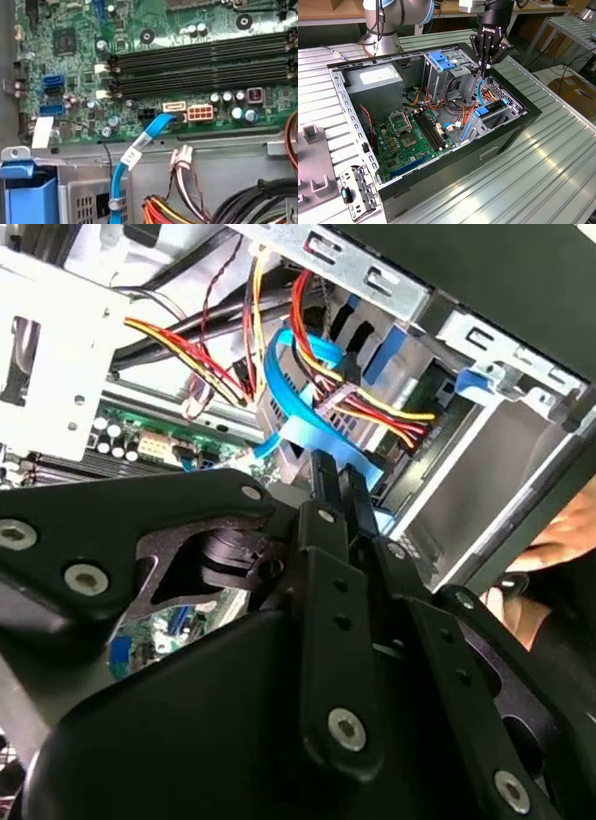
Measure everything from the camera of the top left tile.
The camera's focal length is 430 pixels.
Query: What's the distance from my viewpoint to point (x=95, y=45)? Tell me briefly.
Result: 0.37 m, roughly.
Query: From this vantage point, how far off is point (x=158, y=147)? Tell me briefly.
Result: That's 0.36 m.
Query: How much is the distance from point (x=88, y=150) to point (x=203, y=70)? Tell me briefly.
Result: Best guess: 0.11 m.
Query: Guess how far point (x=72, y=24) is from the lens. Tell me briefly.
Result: 0.38 m, roughly.
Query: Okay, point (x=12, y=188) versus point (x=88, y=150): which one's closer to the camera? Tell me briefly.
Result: Point (x=12, y=188).
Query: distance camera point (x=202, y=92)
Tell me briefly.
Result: Maybe 0.34 m.
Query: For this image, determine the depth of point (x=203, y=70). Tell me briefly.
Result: 0.34 m.
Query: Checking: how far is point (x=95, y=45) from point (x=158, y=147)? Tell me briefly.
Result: Roughly 0.10 m in a straight line.
